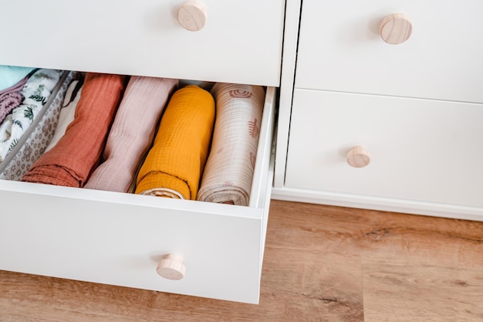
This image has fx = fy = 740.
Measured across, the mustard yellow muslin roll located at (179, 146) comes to 8.2 centimeters.
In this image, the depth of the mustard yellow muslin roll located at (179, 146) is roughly 109.5 centimeters.
